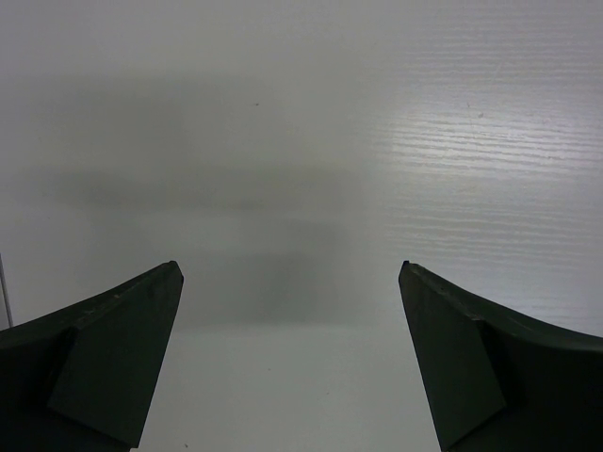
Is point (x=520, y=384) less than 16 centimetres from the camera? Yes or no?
yes
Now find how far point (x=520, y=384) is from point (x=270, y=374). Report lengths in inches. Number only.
7.4
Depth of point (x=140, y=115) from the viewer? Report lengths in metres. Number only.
0.200
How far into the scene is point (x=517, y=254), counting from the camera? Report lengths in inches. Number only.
8.1
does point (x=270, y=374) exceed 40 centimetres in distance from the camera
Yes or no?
no
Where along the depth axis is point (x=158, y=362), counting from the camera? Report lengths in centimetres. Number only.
12.8
